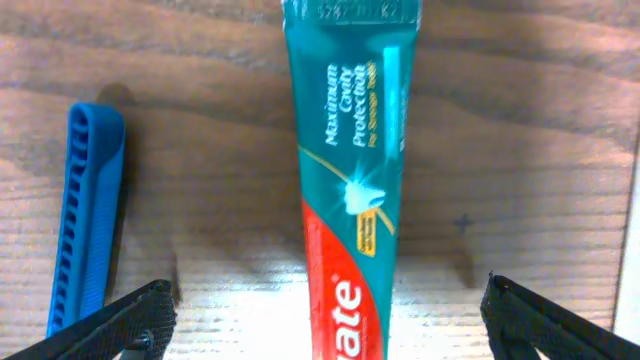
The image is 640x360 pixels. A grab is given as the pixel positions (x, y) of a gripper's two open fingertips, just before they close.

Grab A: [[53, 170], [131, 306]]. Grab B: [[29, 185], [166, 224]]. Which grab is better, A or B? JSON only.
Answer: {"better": "B", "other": "slips"}

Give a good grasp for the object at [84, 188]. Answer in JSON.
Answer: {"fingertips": [[31, 204], [159, 234]]}

